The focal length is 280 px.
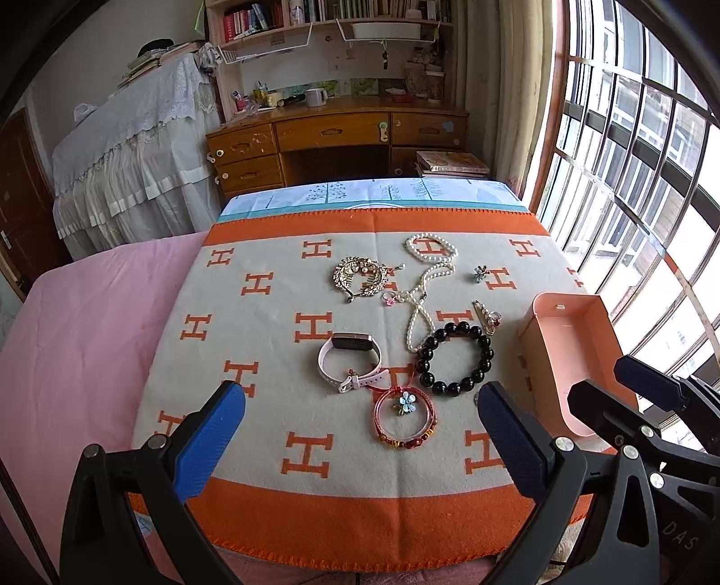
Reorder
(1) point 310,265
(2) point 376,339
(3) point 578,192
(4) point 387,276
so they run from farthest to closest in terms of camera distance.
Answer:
(3) point 578,192 → (1) point 310,265 → (4) point 387,276 → (2) point 376,339

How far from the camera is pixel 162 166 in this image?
95.8 cm

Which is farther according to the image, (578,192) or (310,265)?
(578,192)

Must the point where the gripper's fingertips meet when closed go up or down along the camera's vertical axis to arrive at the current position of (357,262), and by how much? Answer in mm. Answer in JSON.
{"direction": "up", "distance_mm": 95}

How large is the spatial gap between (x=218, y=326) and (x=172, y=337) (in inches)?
3.13

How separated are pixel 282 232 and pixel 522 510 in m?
0.52

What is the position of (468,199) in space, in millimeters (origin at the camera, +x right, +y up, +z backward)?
(229, 221, -512)

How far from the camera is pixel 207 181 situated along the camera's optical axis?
3.846ft

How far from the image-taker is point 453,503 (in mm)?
192

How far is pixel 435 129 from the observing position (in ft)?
3.21

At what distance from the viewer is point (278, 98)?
45.95 inches

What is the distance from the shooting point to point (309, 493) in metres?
0.21

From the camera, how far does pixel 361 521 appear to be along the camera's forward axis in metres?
0.19

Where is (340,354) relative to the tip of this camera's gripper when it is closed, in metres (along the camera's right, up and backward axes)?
(-0.020, -0.019, -0.174)

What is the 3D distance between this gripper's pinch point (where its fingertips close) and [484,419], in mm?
62

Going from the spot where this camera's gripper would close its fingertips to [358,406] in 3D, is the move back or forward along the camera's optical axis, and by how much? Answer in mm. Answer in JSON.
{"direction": "forward", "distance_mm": 134}

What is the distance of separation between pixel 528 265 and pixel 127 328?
85.8 centimetres

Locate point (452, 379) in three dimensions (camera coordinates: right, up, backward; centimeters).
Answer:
(10.0, -7.8, -27.5)

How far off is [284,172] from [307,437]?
1.22m

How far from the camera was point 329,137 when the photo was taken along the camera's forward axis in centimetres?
103.0

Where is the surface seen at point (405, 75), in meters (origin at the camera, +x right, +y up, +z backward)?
(0.261, 1.280, -1.129)

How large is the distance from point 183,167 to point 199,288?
1.05 meters

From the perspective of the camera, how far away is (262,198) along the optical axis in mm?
563

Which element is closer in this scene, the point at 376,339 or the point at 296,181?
the point at 376,339

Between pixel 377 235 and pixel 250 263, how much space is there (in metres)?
0.21

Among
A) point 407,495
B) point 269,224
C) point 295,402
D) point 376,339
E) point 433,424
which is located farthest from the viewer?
point 269,224

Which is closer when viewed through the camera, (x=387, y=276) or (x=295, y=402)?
(x=295, y=402)
